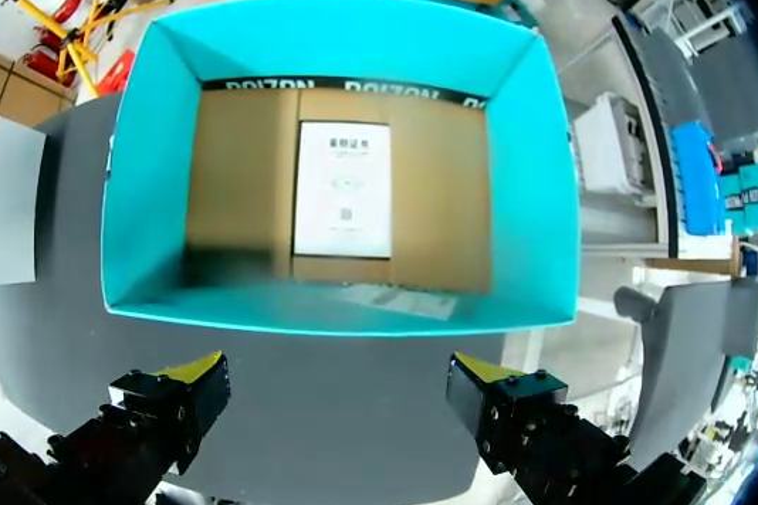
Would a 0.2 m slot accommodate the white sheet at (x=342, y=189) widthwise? Yes
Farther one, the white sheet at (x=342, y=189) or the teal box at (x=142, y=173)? The white sheet
